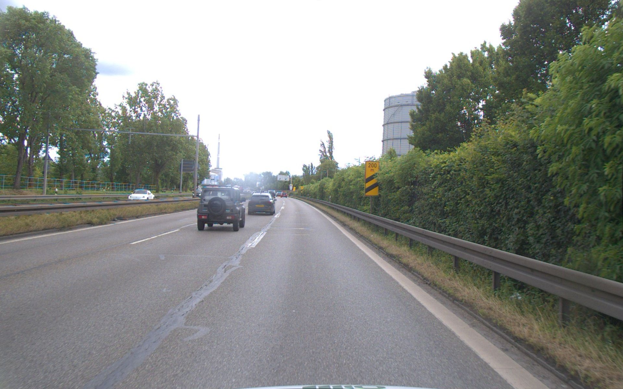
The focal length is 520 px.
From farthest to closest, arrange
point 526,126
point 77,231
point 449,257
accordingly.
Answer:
point 77,231 → point 449,257 → point 526,126

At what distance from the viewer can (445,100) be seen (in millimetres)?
29763

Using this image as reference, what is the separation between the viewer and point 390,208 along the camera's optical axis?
2026 centimetres

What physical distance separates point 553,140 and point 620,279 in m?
1.99

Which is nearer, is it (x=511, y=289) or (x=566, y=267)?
(x=566, y=267)

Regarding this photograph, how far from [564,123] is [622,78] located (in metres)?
1.86

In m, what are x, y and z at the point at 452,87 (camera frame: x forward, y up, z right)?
(29.85, 5.64, 7.71)

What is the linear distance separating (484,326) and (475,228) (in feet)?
15.7

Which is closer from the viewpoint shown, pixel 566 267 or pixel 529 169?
pixel 566 267

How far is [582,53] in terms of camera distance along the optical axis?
5.59 metres

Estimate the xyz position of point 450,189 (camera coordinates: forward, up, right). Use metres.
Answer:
(12.86, 0.05, 3.30)

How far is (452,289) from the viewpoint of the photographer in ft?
26.6

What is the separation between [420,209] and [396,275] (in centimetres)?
605

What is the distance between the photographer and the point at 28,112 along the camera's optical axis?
4191cm

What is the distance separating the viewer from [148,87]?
79.1 metres

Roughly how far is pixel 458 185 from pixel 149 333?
28.6 ft

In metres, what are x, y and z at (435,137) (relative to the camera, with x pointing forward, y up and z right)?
(29.62, 2.92, 6.70)

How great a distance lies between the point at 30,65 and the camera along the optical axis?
40029 mm

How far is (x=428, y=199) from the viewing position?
1518 centimetres

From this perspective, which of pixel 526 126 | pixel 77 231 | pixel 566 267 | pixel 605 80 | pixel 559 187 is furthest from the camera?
pixel 77 231

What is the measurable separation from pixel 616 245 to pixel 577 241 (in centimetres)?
140

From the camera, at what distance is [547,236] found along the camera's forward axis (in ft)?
25.0

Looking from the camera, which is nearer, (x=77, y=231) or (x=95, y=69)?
(x=77, y=231)
